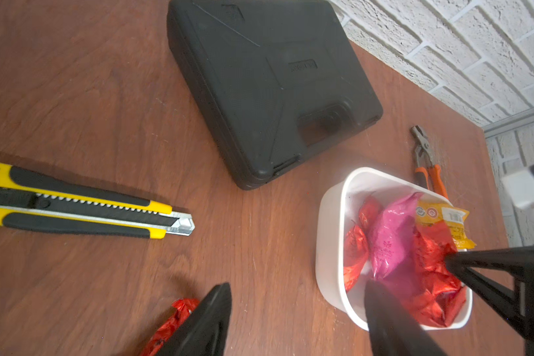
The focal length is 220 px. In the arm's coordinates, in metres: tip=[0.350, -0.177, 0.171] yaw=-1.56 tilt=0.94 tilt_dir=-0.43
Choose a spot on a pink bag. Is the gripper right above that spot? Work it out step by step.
Pink bag: pixel (390, 235)
Spot straight below the gripper: (222, 266)
Error right in the picture ≈ 0.196 m
Error up in the picture ≈ 0.030 m
Picture right, in the arm's axes = (cos(yaw), sin(yaw)) = (cos(-1.56), sin(-1.56)) = (0.011, -1.000)
Picture up, in the arm's axes = (-sin(yaw), cos(yaw)) = (1.000, 0.011)
Move = error right × picture right + error up × picture up = 0.196 × (0.011, -1.000) + 0.030 × (1.000, 0.011) = (0.032, -0.196) m
Target = tip + move = (0.350, -0.177) + (0.032, -0.196) = (0.382, -0.373) m
Length of the move = √(0.032² + (-0.196)²) = 0.199 m
Lined up (within 0.02 m)? 0.199 ≥ 0.02, so no
